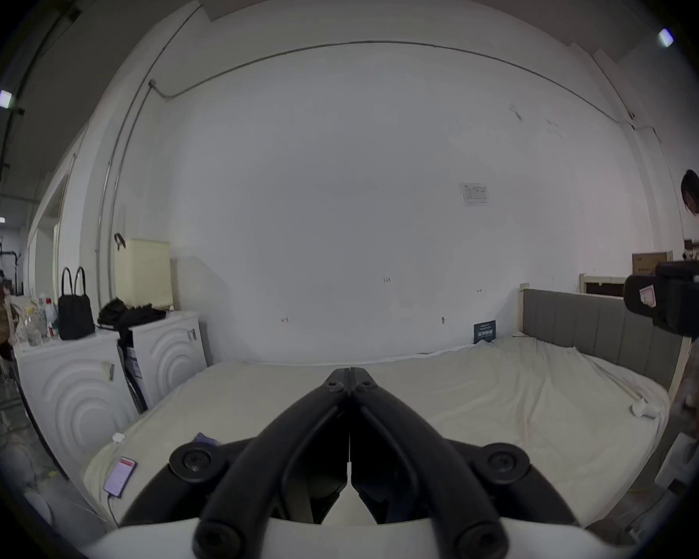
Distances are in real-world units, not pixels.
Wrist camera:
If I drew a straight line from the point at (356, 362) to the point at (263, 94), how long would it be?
Approximately 2.18 meters.

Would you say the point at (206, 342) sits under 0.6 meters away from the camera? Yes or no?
no

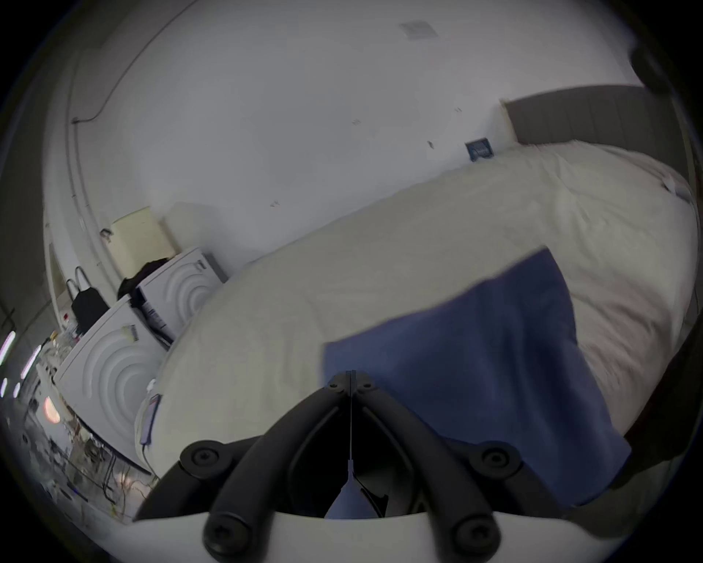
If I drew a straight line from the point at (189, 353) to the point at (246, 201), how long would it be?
Approximately 0.99 meters.

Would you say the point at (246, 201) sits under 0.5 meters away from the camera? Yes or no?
no

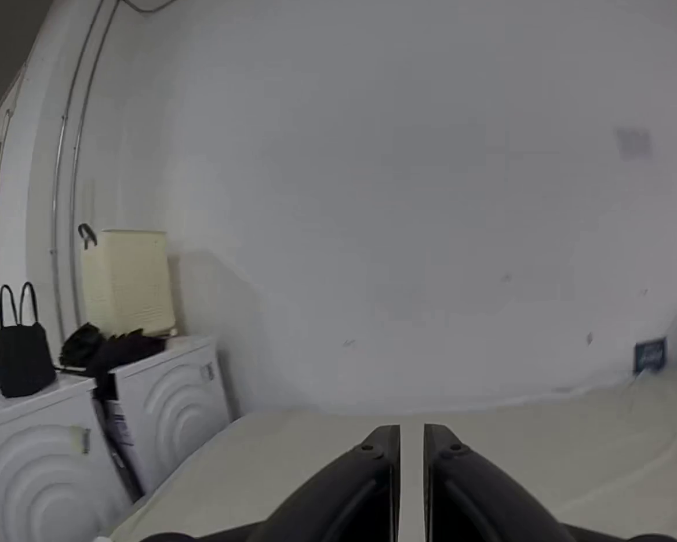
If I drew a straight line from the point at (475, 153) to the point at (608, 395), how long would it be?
Approximately 1.08 meters.

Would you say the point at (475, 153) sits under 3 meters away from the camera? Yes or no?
yes

